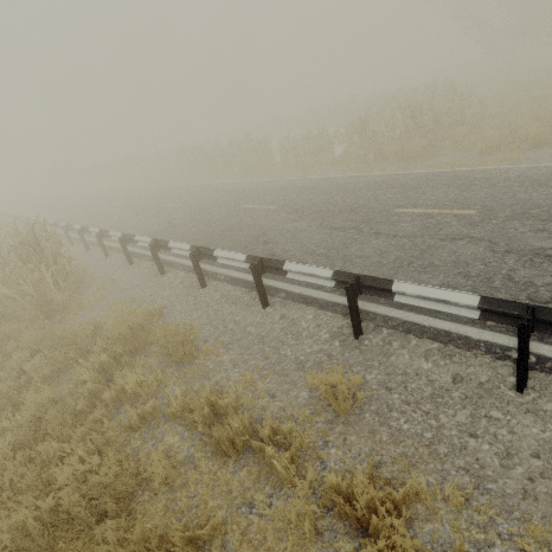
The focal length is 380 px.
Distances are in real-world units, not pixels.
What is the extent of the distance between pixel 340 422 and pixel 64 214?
23.7m

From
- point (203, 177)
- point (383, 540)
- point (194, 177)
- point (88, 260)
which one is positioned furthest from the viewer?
point (194, 177)

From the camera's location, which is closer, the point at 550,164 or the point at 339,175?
the point at 550,164

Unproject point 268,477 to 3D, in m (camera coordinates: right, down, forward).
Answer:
(-0.08, 2.04, 3.79)

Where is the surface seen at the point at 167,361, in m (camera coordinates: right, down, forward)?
(-1.71, 1.34, 5.85)

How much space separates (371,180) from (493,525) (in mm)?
10573

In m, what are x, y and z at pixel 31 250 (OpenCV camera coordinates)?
(-6.13, -0.64, 9.28)

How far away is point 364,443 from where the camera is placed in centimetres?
389

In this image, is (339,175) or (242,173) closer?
(339,175)

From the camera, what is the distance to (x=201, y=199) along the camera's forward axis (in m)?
16.1

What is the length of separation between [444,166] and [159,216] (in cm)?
1052

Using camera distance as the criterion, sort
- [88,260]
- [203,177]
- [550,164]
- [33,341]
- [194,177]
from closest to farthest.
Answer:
1. [33,341]
2. [550,164]
3. [88,260]
4. [203,177]
5. [194,177]

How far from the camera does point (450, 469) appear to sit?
136 inches

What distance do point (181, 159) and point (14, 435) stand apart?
73.6ft

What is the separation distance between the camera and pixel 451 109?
16.5m

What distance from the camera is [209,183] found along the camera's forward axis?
801 inches

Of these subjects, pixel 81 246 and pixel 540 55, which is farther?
pixel 540 55
